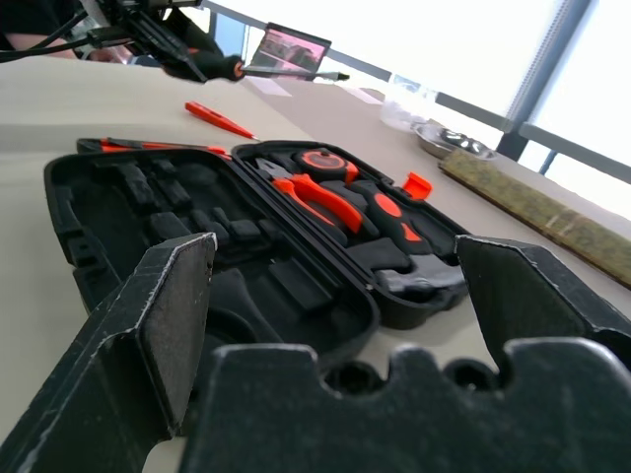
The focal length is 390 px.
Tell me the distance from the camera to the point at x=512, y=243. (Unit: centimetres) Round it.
8

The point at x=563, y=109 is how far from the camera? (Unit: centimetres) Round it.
83

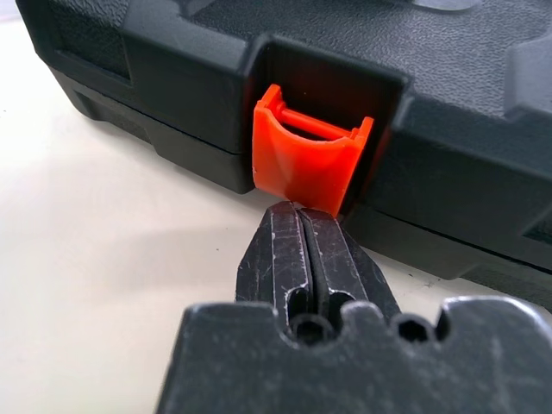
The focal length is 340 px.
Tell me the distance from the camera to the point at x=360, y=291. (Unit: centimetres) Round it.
6

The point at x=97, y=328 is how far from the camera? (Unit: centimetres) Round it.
10

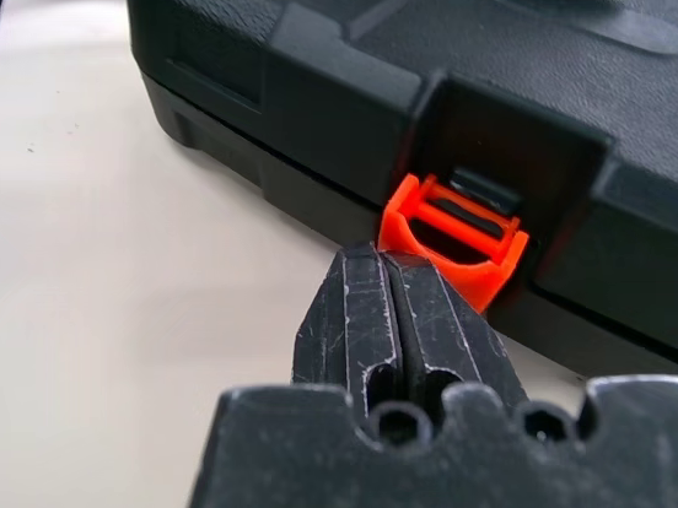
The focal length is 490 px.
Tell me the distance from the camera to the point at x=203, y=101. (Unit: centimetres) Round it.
13

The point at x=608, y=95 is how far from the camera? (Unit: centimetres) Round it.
10

